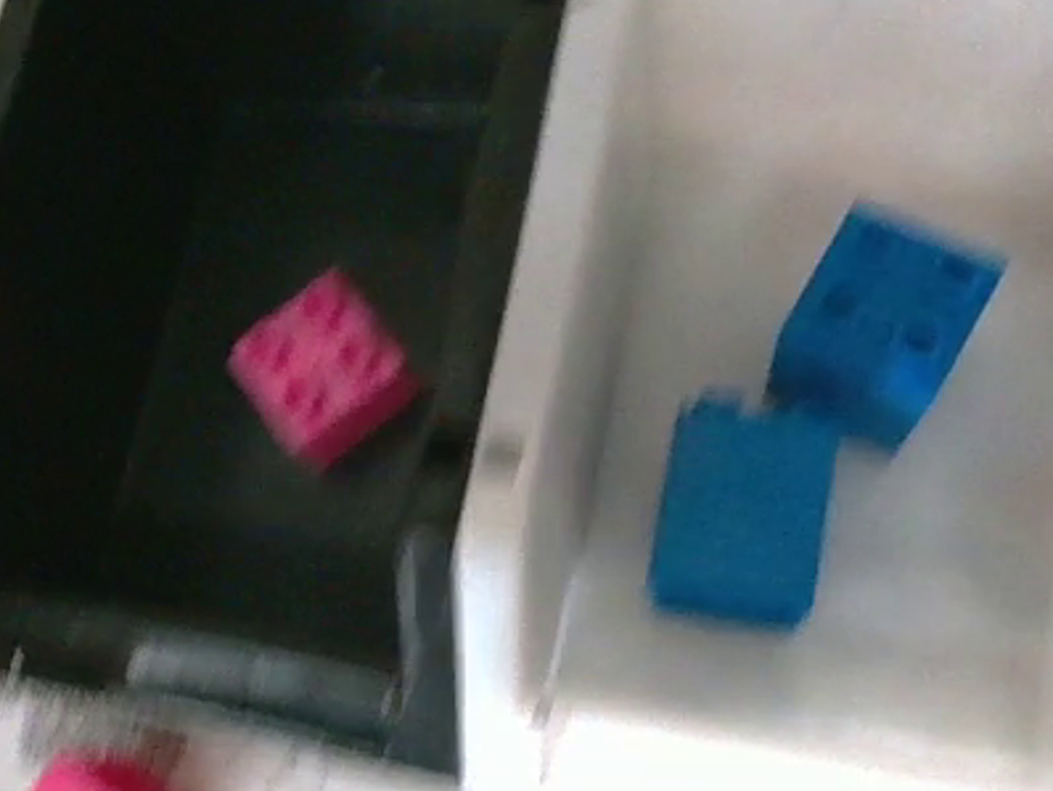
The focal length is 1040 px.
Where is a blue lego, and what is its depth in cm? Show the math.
Location: (877, 329)
Edges: (808, 285), (952, 364)
Size in the image = √((952 − 808)² + (364 − 285)²) = 164 px
Physical size ≈ 3.1 cm
Distance = focal length × physical size / size in the image = 1040 × 3.1 / 164 = 19.7 cm
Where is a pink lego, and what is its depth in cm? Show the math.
Location: (318, 369)
Edges: (275, 309), (370, 434)
Size in the image = √((370 − 275)² + (434 − 309)²) = 157 px
Physical size ≈ 3.7 cm
Distance = focal length × physical size / size in the image = 1040 × 3.7 / 157 = 24.5 cm
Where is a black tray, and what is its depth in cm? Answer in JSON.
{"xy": [231, 104], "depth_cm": 27.6}
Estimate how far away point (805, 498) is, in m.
0.200
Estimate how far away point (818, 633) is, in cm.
22.5
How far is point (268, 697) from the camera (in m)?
0.215
